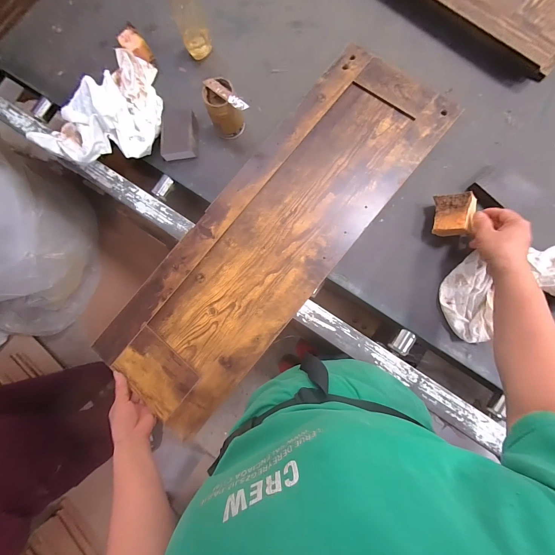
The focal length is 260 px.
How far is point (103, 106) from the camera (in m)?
0.526
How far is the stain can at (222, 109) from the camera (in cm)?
53.5
